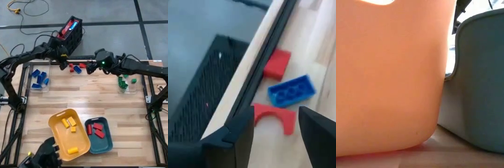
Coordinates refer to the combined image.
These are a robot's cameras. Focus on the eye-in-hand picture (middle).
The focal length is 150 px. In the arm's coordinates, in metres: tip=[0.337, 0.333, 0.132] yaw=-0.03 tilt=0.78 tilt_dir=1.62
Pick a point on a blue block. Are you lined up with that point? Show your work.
Blue block: pixel (291, 91)
Where the gripper would land if it went straight down: (276, 133)
Gap right in the image: about 0.024 m
Gap up in the image: about 0.058 m
Image right, in the arm's axes = (cos(yaw), sin(yaw)) = (cos(-0.03), sin(-0.03)) = (1.000, -0.030)
Image up, in the arm's axes = (-sin(yaw), cos(yaw)) = (0.030, 1.000)
Move = gap right * image right + gap up * image up = 0.024 * (1.000, -0.030) + 0.058 * (0.030, 1.000) = (0.026, 0.057) m
Goal = tip + move = (0.337, 0.333) + (0.026, 0.057) = (0.363, 0.390) m
Length of the move = sqrt(0.026^2 + 0.057^2) = 0.063 m
Lined up (within 0.02 m)? 0.063 >= 0.02, so no
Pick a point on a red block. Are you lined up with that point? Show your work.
Red block: pixel (277, 64)
Where the gripper would land if it went straight down: (276, 133)
Gap right in the image: about 0.004 m
Gap up in the image: about 0.103 m
Image right, in the arm's axes = (cos(yaw), sin(yaw)) = (cos(-0.03), sin(-0.03)) = (1.000, -0.030)
Image up, in the arm's axes = (-sin(yaw), cos(yaw)) = (0.030, 1.000)
Move = gap right * image right + gap up * image up = 0.004 * (1.000, -0.030) + 0.103 * (0.030, 1.000) = (0.007, 0.103) m
Goal = tip + move = (0.337, 0.333) + (0.007, 0.103) = (0.344, 0.436) m
Length of the move = sqrt(0.007^2 + 0.103^2) = 0.103 m
Lined up (within 0.02 m)? 0.103 >= 0.02, so no
